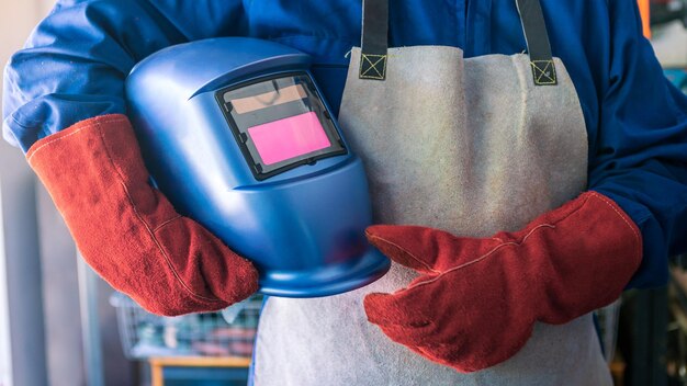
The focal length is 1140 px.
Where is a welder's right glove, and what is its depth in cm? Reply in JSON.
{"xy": [136, 222], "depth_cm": 117.9}
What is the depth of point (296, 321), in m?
1.37
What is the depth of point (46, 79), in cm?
123.6
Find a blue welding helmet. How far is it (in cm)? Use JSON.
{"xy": [256, 160], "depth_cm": 118.3}
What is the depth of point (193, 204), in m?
1.22
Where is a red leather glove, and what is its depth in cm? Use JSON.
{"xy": [503, 282], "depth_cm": 121.0}
